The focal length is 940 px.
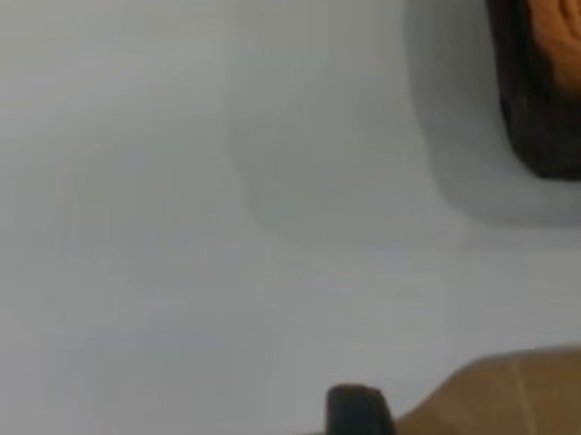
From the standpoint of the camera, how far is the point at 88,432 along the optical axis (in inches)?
17.65

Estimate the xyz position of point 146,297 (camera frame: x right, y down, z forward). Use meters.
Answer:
(-0.073, 0.041, 0.472)

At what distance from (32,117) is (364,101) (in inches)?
7.03

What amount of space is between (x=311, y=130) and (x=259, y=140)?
0.094ft

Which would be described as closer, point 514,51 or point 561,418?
point 514,51

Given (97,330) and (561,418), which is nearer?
(97,330)

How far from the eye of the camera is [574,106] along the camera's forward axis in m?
0.389

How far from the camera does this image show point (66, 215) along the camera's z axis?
484 millimetres

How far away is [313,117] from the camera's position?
509 millimetres

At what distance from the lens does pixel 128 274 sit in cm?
47.5

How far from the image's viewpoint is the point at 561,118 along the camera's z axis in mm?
399

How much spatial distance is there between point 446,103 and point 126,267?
0.194 meters

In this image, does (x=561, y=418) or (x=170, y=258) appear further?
(x=561, y=418)

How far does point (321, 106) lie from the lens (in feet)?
1.677

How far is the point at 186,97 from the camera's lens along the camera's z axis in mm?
509

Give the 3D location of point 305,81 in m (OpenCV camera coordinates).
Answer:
(0.008, -0.074, 0.515)

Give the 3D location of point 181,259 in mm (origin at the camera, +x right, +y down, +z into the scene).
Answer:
(-56, 22, 479)

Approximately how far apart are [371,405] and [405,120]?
1.323 feet

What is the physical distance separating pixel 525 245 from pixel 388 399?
108 millimetres

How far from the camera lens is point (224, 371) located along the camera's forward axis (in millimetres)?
462

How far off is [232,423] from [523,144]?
0.197 meters
